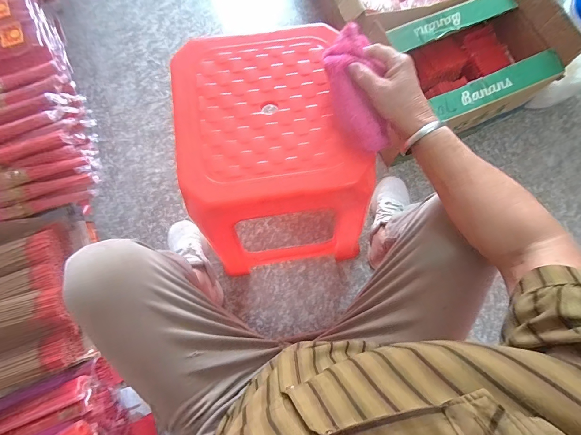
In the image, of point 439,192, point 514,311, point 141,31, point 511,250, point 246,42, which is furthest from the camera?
point 141,31

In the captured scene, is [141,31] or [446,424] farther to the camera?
[141,31]

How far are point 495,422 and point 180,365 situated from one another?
14.86 inches

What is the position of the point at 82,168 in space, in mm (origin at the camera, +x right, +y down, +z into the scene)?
(-468, -110, 723)

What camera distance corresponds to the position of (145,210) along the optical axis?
3.192 feet

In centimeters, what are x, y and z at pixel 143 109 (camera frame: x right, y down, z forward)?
(-48.8, -35.8, 106.9)

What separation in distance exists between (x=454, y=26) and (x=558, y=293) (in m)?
0.80

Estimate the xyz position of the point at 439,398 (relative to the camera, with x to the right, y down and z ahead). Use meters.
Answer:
(0.113, 0.138, 0.229)

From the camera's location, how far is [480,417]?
0.552ft

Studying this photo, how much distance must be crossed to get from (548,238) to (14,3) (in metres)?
1.21

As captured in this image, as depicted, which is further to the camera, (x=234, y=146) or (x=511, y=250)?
(x=234, y=146)

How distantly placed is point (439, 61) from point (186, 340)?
942 mm

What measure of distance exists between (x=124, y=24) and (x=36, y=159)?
2.426 ft

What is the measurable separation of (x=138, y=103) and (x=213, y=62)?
70.6 centimetres

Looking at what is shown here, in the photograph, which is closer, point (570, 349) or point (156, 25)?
point (570, 349)

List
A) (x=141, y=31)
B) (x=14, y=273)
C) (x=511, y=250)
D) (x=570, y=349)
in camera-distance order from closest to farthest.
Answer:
(x=570, y=349), (x=511, y=250), (x=14, y=273), (x=141, y=31)

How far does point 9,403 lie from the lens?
2.093 ft

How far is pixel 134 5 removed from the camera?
1.18 metres

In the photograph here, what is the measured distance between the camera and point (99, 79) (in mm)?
1108

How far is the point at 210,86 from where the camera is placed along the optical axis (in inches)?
19.31

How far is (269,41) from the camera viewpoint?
51.8 centimetres

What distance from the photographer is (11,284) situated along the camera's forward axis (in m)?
0.68

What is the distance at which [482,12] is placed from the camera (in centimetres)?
80.0
